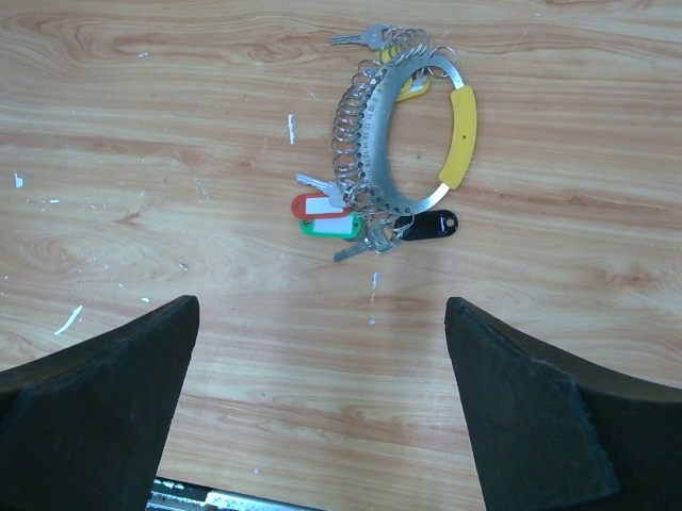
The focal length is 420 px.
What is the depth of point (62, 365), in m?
0.084
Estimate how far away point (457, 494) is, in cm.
30.2
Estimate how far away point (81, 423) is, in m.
0.082
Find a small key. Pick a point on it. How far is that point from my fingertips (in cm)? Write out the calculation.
Where the fingertips would meet: at (319, 307), depth ≈ 14.9 cm
Small key: at (375, 242), depth ≈ 32.5 cm
Ahead = object depth - fingertip depth = 32.5 - 14.9 = 17.6 cm
Right of the fingertips ≈ 3.6 cm
Down from the fingertips ≈ -2.8 cm
Distance = √(ahead² + right² + down²) = √(17.6² + 3.6² + (-2.8)²) = 18.2 cm
